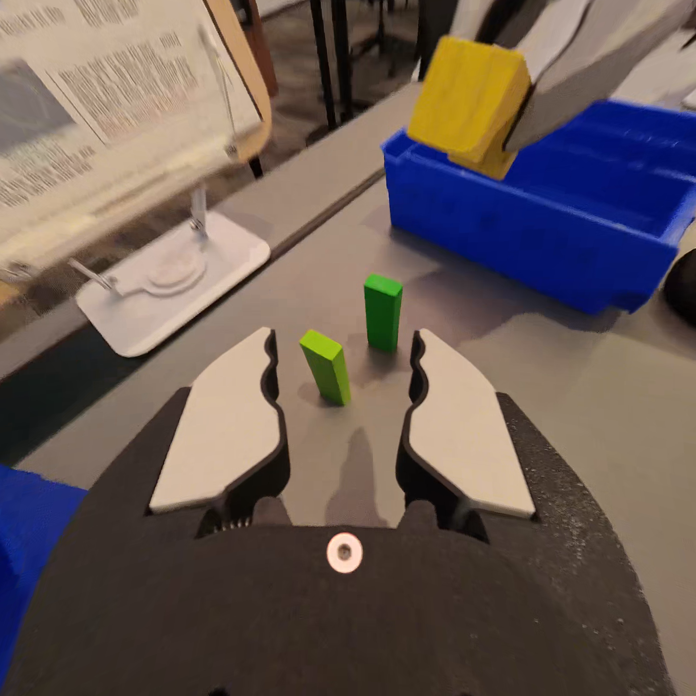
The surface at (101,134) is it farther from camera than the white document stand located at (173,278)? No.
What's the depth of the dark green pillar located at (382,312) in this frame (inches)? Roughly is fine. 10 in.
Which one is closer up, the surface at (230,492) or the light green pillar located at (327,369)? The surface at (230,492).
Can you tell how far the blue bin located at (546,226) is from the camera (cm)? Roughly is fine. 26 cm.
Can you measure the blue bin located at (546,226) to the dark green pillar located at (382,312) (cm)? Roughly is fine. 17 cm.
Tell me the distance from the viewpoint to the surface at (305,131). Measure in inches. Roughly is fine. 84 in.
